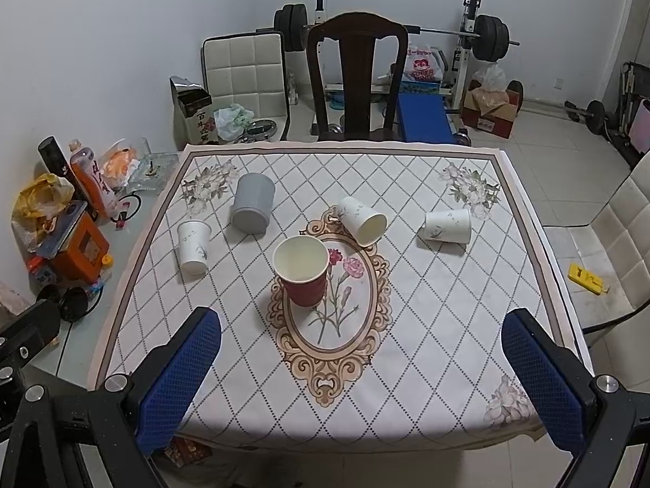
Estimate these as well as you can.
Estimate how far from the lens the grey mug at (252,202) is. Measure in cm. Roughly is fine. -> Roughly 64 centimetres.
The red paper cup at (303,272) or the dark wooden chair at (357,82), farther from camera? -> the dark wooden chair
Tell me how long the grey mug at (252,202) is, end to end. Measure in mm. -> 130 millimetres or so.
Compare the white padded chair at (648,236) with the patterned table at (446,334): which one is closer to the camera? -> The patterned table, I think.
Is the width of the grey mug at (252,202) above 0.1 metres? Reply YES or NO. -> NO
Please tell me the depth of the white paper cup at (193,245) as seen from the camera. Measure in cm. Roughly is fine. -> Looks like 59 centimetres.
